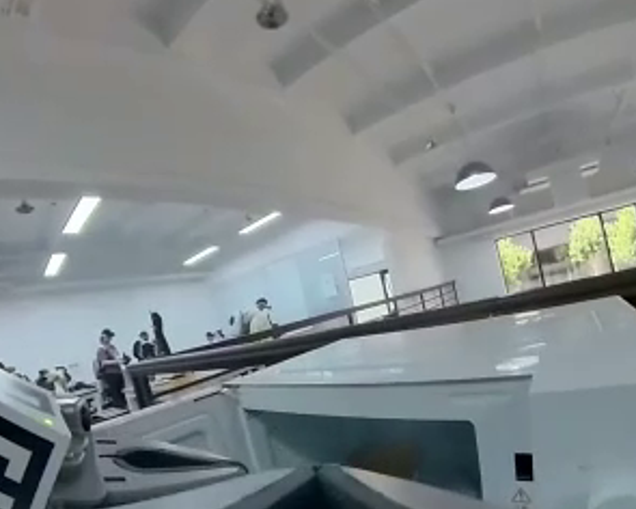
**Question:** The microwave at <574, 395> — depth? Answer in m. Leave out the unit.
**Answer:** 0.13

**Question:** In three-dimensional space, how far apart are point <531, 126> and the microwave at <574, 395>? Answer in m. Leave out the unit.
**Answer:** 6.29

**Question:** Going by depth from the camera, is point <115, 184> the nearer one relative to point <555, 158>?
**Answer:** yes

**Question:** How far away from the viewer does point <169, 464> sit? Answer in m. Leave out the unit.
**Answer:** 0.19

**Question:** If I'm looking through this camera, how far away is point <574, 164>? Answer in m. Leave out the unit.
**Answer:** 4.74

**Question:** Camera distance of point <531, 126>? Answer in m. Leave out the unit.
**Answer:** 4.86

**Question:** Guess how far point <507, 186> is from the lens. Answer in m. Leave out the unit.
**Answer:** 5.49

